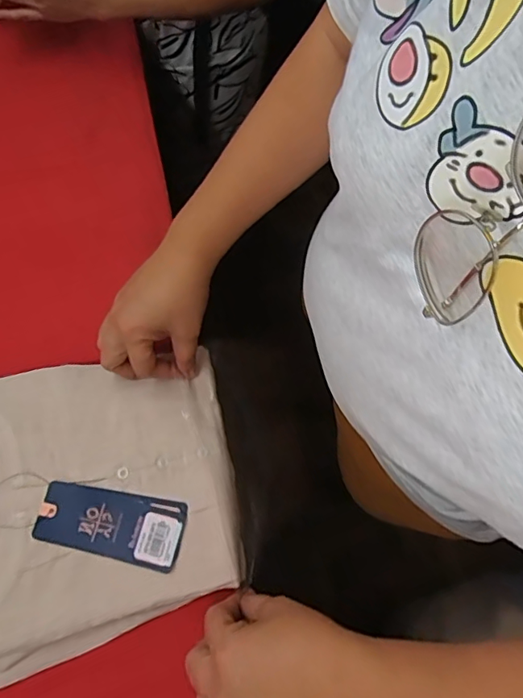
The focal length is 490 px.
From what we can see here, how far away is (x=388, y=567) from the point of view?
123.1 cm

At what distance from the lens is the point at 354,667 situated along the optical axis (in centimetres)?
35.8

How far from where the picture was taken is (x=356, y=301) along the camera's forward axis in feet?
1.052

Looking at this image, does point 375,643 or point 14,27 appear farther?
point 14,27

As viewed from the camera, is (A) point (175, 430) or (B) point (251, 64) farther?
(B) point (251, 64)

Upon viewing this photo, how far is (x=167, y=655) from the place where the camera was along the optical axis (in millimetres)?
459

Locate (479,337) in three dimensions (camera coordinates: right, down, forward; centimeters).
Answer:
(9.5, -0.8, 21.7)

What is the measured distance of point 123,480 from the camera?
18.39 inches

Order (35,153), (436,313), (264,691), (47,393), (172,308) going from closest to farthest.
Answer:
(436,313)
(264,691)
(172,308)
(47,393)
(35,153)

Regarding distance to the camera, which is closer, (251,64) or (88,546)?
(88,546)

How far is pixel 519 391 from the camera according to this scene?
7.99 inches

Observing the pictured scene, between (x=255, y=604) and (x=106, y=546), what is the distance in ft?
0.438

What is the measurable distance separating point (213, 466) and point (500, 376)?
322mm

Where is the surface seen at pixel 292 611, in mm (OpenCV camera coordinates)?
(23, 178, 397)

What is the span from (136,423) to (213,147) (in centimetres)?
74.1

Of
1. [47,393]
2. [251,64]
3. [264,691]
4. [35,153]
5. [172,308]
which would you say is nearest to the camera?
[264,691]

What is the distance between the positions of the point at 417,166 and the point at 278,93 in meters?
0.219

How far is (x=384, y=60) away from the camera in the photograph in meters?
0.211

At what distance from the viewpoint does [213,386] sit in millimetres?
521

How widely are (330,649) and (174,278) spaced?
292 mm

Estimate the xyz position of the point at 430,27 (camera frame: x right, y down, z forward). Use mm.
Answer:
(71, -135, 184)

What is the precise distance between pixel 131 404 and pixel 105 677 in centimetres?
21.0

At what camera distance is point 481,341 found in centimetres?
21.7
